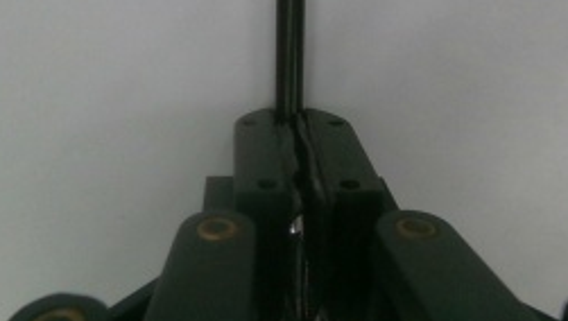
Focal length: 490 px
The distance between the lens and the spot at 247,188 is 8 centimeters.
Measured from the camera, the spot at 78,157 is 11 centimeters away.
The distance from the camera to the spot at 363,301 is 8 centimeters.
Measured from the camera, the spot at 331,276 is 8 centimeters away.
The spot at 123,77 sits 11 centimeters from the camera.
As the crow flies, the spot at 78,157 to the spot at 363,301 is 7 centimeters.
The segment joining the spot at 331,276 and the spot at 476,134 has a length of 5 centimeters.
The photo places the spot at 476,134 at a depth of 11 centimeters.
